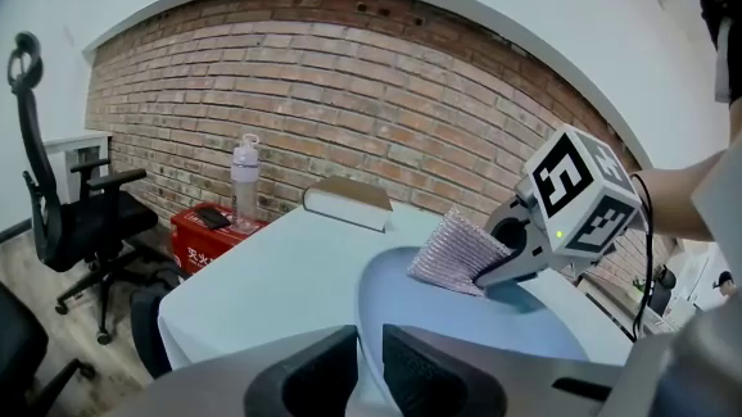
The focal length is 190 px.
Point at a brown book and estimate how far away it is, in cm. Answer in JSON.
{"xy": [361, 204], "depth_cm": 34.3}
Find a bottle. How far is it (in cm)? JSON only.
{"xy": [244, 161], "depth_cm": 49.0}
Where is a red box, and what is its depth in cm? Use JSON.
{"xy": [195, 245], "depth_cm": 54.4}
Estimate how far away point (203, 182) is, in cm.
66.5
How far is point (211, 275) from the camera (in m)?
0.143
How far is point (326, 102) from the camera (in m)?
0.565
